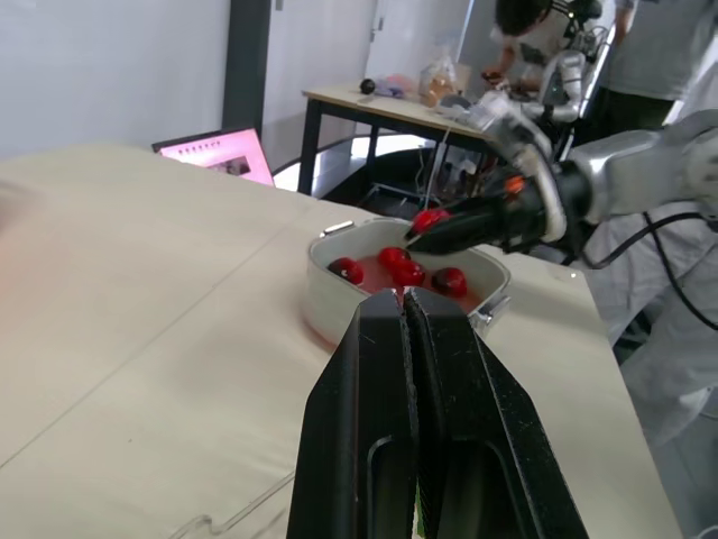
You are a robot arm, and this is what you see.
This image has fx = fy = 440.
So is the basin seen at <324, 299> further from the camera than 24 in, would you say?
no

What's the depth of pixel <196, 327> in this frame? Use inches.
14.5 in

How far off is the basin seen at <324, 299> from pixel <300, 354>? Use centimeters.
5.1 cm

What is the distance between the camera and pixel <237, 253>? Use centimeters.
48.9 cm

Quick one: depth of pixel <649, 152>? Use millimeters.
329 mm

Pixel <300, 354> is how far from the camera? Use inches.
14.2 in

